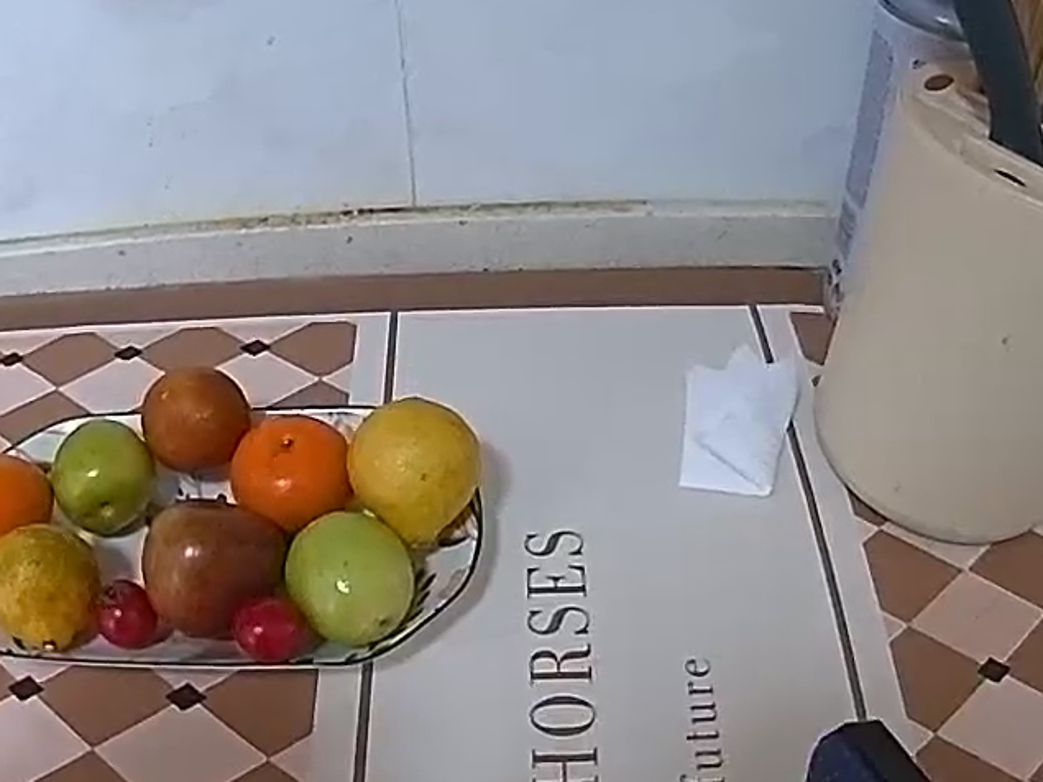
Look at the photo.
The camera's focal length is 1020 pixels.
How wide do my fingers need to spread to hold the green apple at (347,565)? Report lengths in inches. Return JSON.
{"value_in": 2.3}

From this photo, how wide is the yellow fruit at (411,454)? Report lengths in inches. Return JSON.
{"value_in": 2.4}

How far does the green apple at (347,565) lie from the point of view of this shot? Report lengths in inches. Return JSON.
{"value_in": 16.9}

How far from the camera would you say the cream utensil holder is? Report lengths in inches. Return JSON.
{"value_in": 14.5}

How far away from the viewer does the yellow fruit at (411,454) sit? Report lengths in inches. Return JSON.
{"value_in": 17.7}

